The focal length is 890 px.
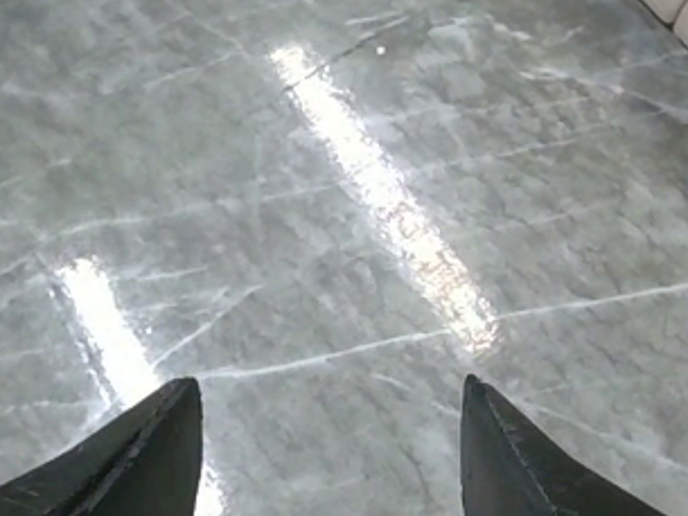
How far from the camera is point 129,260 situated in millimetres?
408

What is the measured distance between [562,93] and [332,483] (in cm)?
20.1

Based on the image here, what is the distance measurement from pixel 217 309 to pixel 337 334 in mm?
55

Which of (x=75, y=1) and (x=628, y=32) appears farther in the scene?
(x=75, y=1)

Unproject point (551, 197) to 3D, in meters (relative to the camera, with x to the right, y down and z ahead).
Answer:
(0.091, -0.026, 0.389)

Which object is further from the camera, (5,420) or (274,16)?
(274,16)

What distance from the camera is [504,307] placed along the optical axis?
0.377 m

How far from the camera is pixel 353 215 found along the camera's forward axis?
399mm

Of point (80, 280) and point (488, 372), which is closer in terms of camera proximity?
point (488, 372)

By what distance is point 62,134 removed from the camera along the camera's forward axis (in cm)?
43.4

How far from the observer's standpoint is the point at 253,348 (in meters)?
0.387

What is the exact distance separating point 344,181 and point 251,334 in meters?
0.081

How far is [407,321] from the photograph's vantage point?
381mm

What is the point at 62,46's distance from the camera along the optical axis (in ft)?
1.478

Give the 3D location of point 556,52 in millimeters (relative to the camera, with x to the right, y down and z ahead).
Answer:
(98, -94, 410)

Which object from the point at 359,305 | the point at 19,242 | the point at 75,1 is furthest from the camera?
the point at 75,1

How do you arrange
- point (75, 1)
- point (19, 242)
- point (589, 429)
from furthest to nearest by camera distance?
point (75, 1) → point (19, 242) → point (589, 429)

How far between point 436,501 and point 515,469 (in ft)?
0.876

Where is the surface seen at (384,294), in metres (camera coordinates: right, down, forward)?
(0.018, 0.016, 0.386)

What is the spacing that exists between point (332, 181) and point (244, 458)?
129 mm

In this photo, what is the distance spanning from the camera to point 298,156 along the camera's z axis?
1.353ft

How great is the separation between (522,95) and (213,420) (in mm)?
200

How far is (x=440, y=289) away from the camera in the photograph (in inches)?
15.08
